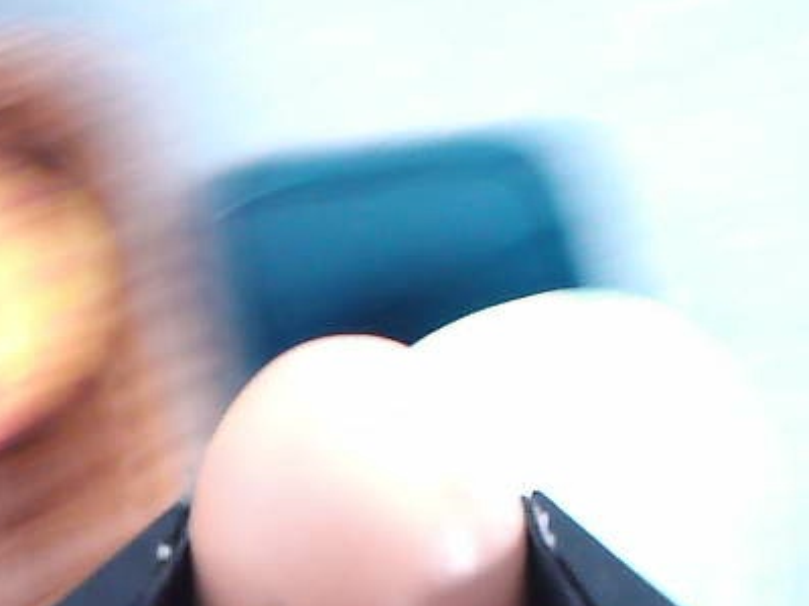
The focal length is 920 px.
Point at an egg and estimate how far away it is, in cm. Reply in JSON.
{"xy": [357, 542], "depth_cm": 9.6}
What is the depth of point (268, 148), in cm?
35.1
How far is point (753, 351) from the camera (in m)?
0.412
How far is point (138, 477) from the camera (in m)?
0.236
